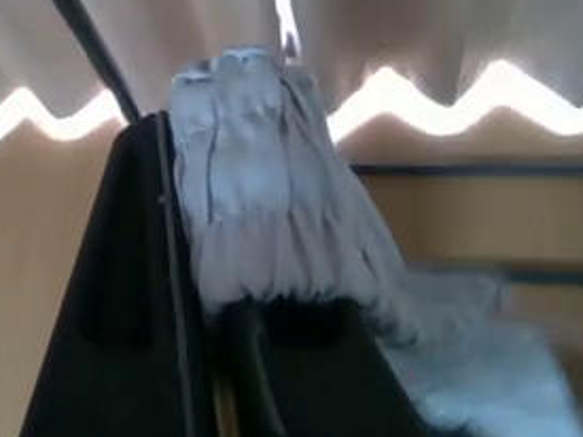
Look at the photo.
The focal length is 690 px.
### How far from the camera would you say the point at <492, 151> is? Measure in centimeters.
about 116.1 centimeters

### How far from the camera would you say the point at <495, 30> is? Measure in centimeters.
about 101.8 centimeters

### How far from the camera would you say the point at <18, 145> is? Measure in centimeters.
about 124.9 centimeters

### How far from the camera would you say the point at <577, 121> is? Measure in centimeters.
about 114.9 centimeters

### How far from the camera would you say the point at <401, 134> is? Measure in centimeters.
about 118.2 centimeters

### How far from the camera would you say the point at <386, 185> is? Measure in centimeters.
about 116.2 centimeters

